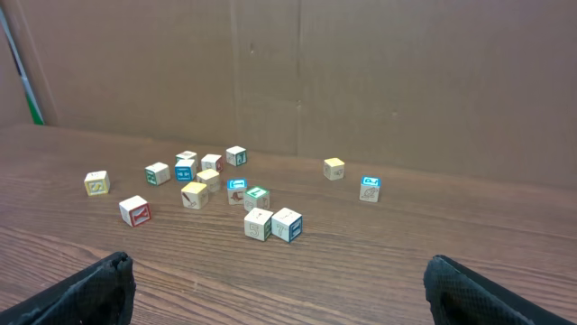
direction to move the butterfly cube at x=135, y=207 to reach the white printed cube at x=257, y=219, left or right: right
In this picture, the white printed cube at x=257, y=219 is positioned, with respect to the cream cube at x=96, y=183, to the right.
